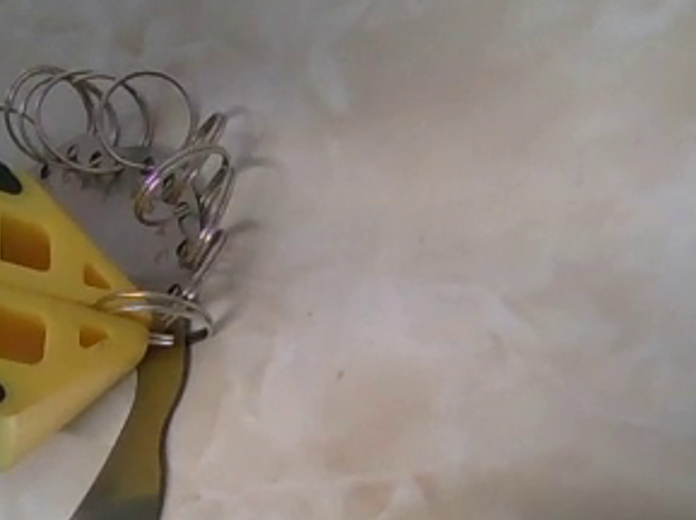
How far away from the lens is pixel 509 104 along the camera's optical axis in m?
0.170

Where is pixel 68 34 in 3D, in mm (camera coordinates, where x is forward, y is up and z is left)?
(258, 59, 74)

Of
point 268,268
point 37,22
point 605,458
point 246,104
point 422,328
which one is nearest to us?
point 605,458

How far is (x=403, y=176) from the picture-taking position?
0.178m

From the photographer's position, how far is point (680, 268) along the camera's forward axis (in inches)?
5.59

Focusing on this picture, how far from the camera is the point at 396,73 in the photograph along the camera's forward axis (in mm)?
188

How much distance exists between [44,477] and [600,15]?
0.146 metres

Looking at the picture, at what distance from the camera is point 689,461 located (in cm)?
13.1

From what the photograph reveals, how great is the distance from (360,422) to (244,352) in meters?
0.032

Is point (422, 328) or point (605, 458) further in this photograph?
point (422, 328)

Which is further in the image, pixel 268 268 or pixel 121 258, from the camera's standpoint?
pixel 121 258

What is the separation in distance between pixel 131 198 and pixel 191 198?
0.064ft

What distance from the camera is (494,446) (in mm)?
148

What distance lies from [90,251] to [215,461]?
4.8 cm

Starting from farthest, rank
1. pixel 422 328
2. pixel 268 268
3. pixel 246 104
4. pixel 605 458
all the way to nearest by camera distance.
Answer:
pixel 246 104 → pixel 268 268 → pixel 422 328 → pixel 605 458

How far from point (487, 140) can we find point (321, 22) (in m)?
0.054

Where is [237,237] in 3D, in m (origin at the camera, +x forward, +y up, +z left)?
(0.196, 0.004, 0.023)

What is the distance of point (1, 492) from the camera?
21.1 cm

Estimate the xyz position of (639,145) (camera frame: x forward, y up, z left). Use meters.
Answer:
(0.153, 0.018, -0.047)

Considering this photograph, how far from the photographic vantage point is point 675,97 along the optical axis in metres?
0.153

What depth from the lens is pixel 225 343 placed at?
188 millimetres

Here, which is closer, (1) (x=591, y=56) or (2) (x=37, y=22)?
(1) (x=591, y=56)

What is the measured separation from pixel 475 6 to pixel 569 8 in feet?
0.064
